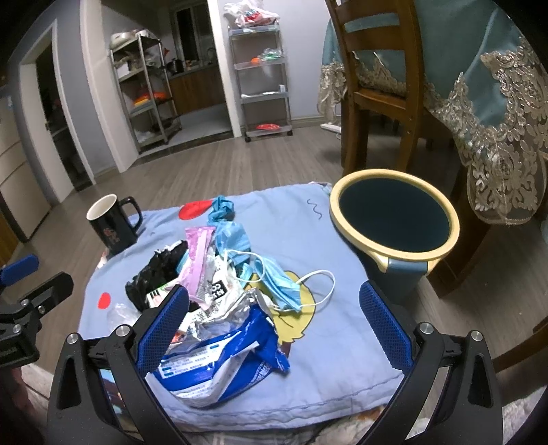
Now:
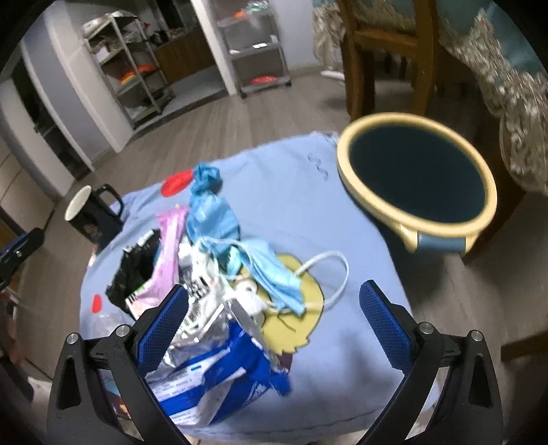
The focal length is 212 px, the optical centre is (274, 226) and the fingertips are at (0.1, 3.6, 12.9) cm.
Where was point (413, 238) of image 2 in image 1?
[384, 261]
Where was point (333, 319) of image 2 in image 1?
[322, 319]
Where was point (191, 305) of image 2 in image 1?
[210, 301]
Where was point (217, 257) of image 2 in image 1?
[234, 266]
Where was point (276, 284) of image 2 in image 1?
[281, 288]
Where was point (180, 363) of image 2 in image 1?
[203, 339]
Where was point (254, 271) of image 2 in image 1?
[265, 278]
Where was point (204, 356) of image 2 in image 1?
[222, 337]
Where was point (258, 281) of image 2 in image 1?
[267, 285]
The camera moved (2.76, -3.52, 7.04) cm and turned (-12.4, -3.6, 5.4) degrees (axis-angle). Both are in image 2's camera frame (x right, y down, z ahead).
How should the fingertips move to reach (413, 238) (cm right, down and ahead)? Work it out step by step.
In image 1: (384, 261)
Lens distortion: large, but it has little effect on this depth
Without the rotation = (384, 261) rotated by (12.4, 3.6, -5.4) degrees = (401, 204)
Shift in y = 204 - 238 = -34 px
Pixels from centre = 204 - 226 = -22 px
Depth = (focal length * move down - pixels from centre * move ahead) / shift = (212 * (-3.52) - (-22) * 7.04) / (-34) = (-746.24 - (-154.88)) / (-34) = -591.36 / (-34) = 17.4 cm
Right of the camera: about 13.5 cm
Down from the camera: about 1.2 cm
From the fingertips = (right, down, depth) - fingertips = (13.5, 1.2, 17.4) - (0.1, 3.6, 12.9) = (13.4, -2.4, 4.5) cm
Would closing now pinch that exact spot? no
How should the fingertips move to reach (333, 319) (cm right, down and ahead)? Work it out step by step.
In image 1: (322, 319)
Lens distortion: large, but it has little effect on this depth
Without the rotation = (322, 319) rotated by (12.4, 3.6, -5.4) degrees = (339, 264)
Shift in y = 264 - 319 = -55 px
Pixels from centre = 264 - 226 = 38 px
Depth = (focal length * move down - pixels from centre * move ahead) / shift = (212 * (-3.52) - 38 * 7.04) / (-55) = (-746.24 - 267.52) / (-55) = -1013.76 / (-55) = 18.4 cm
Right of the camera: about 5.6 cm
Down from the camera: about 9.0 cm
From the fingertips = (right, down, depth) - fingertips = (5.6, 9.0, 18.4) - (0.1, 3.6, 12.9) = (5.5, 5.4, 5.5) cm
Would closing now pinch that exact spot? no
